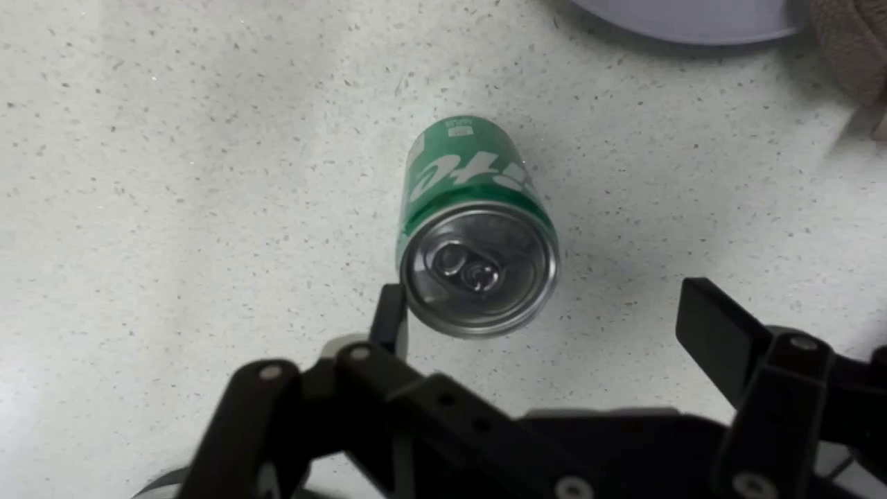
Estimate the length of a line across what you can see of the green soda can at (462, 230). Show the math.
Physical size ≈ 5.0 cm
Edge pixels: (395, 255), (540, 202)
Size in pixels = √((540 - 395)² + (255 - 202)²) = 154 px
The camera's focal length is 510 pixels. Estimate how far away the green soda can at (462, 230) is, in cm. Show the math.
Depth = focal length · physical size / size in pixels = 510 · 5.0 / 154 = 16.6 cm
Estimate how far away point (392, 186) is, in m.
0.262
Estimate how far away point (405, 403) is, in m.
0.090
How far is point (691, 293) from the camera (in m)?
0.150
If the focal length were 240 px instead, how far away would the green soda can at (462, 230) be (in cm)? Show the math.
Depth = focal length · physical size / size in pixels = 240 · 5.0 / 154 = 7.8 cm
